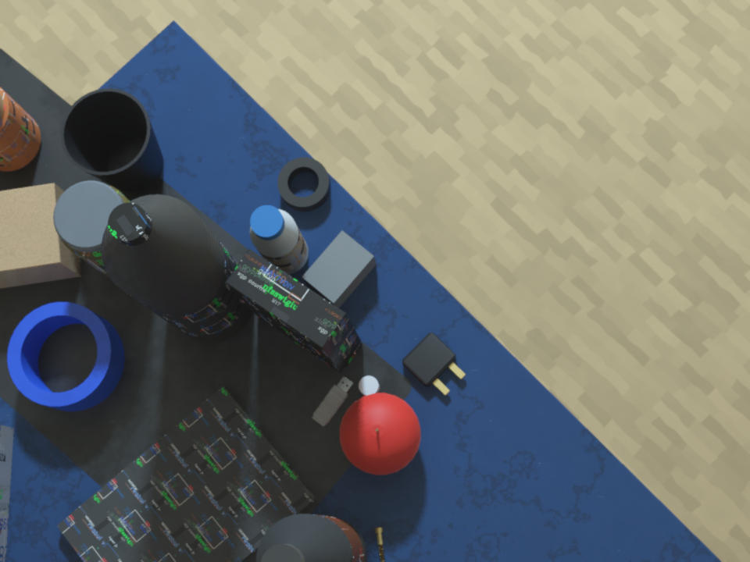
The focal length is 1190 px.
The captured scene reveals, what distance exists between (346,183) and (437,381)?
91.2 centimetres

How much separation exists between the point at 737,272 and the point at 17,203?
1.224 metres

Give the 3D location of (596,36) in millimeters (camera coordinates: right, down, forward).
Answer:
(382, -422, 2047)

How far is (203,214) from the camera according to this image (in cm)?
122.0

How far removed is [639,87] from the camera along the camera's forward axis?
2.023 meters

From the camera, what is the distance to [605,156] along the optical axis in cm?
200.2

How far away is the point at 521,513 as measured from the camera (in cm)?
113.6

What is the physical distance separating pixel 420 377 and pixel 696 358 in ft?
2.960

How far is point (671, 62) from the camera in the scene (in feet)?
6.653

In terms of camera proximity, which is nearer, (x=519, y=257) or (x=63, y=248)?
(x=63, y=248)

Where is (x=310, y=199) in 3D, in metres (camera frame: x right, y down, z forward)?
(-0.065, -0.082, 1.196)

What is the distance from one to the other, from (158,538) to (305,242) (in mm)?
320

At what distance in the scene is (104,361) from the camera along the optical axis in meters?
1.146

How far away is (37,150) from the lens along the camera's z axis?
4.064 ft

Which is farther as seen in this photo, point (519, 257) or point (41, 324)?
point (519, 257)

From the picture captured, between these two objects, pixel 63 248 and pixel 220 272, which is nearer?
pixel 220 272

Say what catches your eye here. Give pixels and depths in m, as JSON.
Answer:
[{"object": "charger", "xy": [431, 361], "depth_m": 1.158}, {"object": "plug", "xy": [332, 402], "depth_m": 1.163}]

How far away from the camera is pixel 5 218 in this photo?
1166 millimetres
